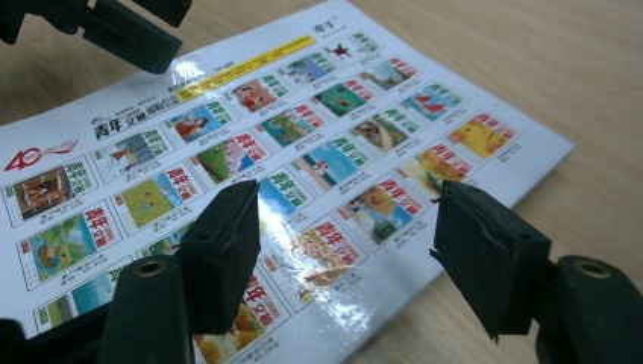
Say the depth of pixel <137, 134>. approx. 0.171 m
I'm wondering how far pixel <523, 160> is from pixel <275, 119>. approx. 0.125 m
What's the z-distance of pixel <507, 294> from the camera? approx. 0.068 m
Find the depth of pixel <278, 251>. approx. 0.132 m
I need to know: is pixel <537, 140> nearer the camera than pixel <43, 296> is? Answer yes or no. no
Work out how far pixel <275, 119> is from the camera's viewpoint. approx. 0.175 m
